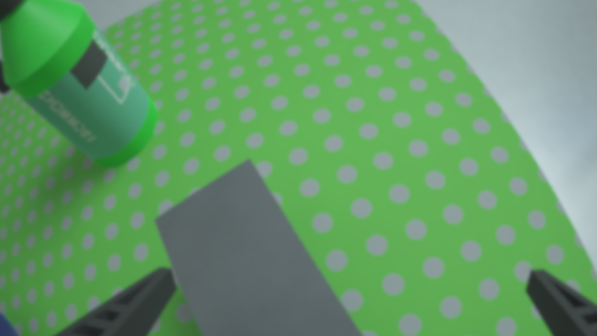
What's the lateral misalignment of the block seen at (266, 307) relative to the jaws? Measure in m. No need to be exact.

left 0.03 m

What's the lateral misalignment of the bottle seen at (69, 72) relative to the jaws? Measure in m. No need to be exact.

left 0.16 m

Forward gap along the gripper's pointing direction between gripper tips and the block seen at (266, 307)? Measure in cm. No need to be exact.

2 cm

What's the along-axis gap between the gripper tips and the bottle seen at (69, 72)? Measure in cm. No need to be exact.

8 cm

